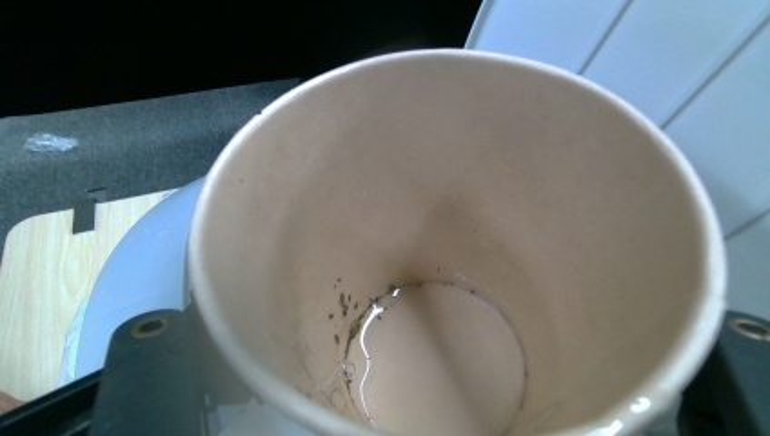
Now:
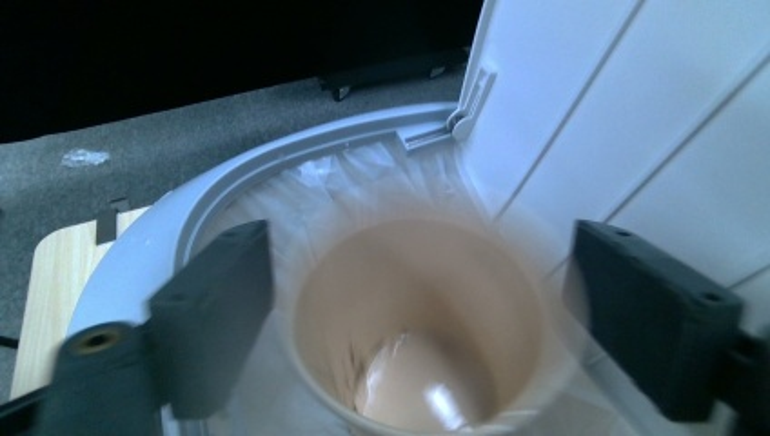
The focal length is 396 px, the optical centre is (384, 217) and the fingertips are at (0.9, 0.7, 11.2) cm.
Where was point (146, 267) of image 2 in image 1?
[159, 256]
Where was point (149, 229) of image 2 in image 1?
[163, 222]
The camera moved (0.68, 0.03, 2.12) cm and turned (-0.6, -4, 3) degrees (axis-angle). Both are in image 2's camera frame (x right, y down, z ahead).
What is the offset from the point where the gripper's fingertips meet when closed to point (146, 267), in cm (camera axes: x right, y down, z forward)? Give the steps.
Match in image 1: (159, 256)
Lens distortion: small
Without the rotation = (159, 256) rotated by (0.6, 4, -3) degrees = (197, 261)
Parallax in x = 197 − 146 = 51 px
Pixels from centre = 197 − 384 = -187 px
Depth = (focal length × move right − pixels from centre × move ahead) ÷ parallax = (396 × 0.68 − (-187) × 2.12) ÷ 51 = (269.28 − (-396.44)) ÷ 51 = 665.72 ÷ 51 = 13.1 cm
Right of the camera = (x − centre x) × depth ÷ focal length = (146 − 384) × 13.1 ÷ 396 = -7.9 cm
Down from the camera = (y − centre y) × depth ÷ focal length = (267 − 217) × 13.1 ÷ 396 = 1.7 cm
From the fingertips = (right, down, depth) − fingertips = (-7.9, 1.7, 13.1) − (0.9, 0.7, 11.2) = (-8.8, 1.0, 1.9) cm
Between the fingers? no
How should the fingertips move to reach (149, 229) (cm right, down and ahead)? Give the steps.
Match in image 1: (163, 222)
Lens distortion: small
Without the rotation = (163, 222) rotated by (0.6, 4, -3) degrees = (198, 228)
Parallax in x = 198 − 149 = 49 px
Pixels from centre = 198 − 384 = -186 px
Depth = (focal length × move right − pixels from centre × move ahead) ÷ parallax = (396 × 0.68 − (-186) × 2.12) ÷ 49 = (269.28 − (-394.32)) ÷ 49 = 663.6 ÷ 49 = 13.5 cm
Right of the camera = (x − centre x) × depth ÷ focal length = (149 − 384) × 13.5 ÷ 396 = -8.0 cm
Down from the camera = (y − centre y) × depth ÷ focal length = (229 − 217) × 13.5 ÷ 396 = 0.4 cm
From the fingertips = (right, down, depth) − fingertips = (-8.0, 0.4, 13.5) − (0.9, 0.7, 11.2) = (-8.9, -0.3, 2.3) cm
Between the fingers? no
